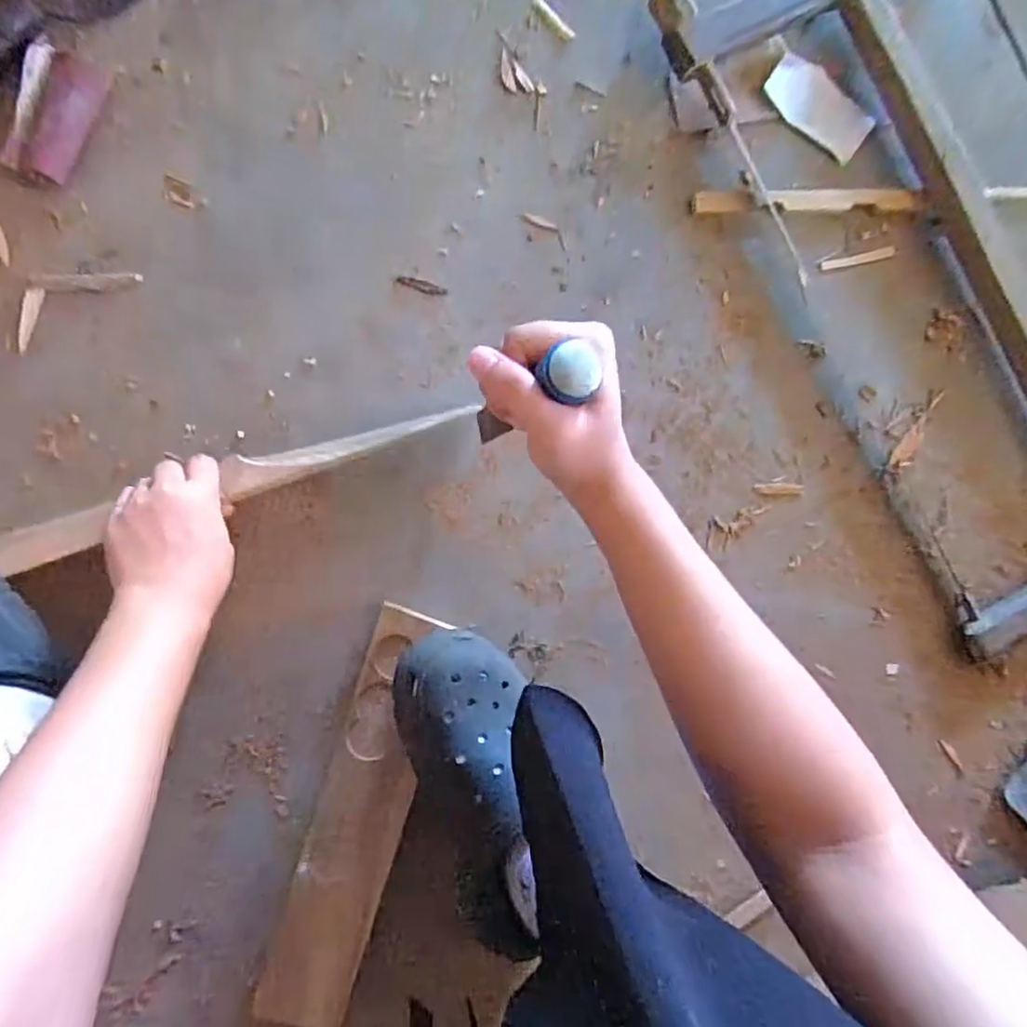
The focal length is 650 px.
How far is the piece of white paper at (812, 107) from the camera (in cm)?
57.3
